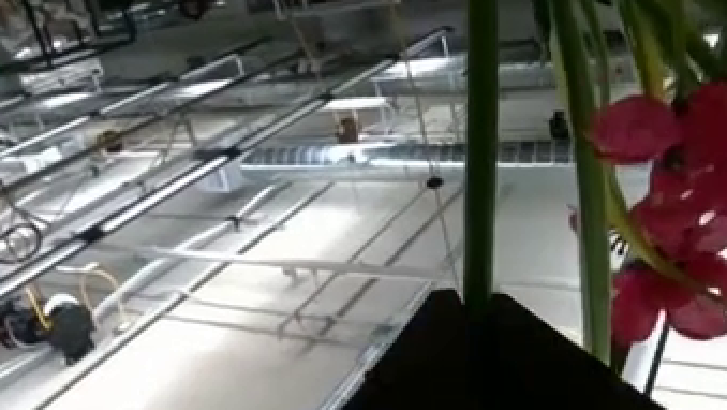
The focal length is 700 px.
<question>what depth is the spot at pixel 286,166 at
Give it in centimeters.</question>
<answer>496 centimetres.</answer>
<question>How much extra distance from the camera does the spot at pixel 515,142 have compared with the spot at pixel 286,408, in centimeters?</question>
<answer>122 centimetres.</answer>
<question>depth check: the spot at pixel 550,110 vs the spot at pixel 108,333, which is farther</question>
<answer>The spot at pixel 550,110.</answer>
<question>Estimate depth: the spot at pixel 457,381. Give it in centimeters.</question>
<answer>7 centimetres.</answer>
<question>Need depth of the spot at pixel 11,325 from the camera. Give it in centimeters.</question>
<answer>396 centimetres.</answer>
